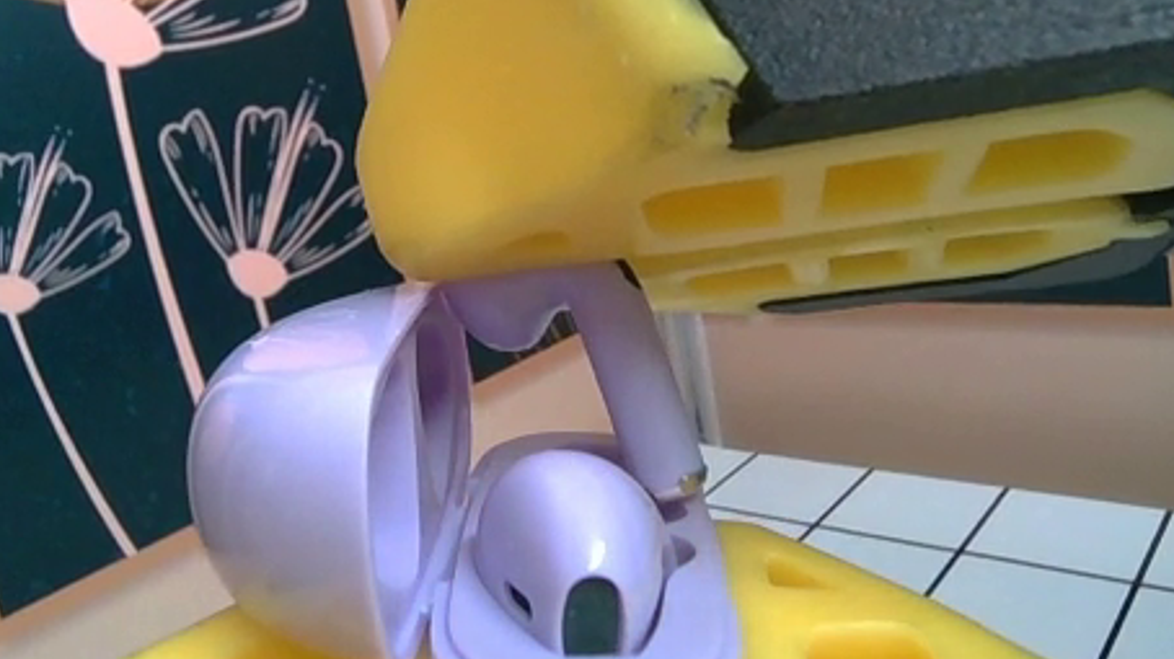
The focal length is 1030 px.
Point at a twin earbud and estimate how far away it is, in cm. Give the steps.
Location: (575, 554)
Edge pixels: (479, 521), (663, 582)
Size in the image = sqrt((663 - 479)**2 + (582 - 521)**2) = 194 px
True size ~ 1.3 cm
Distance from the camera = focal length * true size / size in the image = 1030 * 1.3 / 194 = 6.9 cm
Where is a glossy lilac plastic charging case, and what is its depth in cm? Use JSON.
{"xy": [340, 505], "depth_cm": 6.2}
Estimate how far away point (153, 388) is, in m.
0.599
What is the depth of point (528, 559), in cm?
6.7
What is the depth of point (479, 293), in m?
0.087
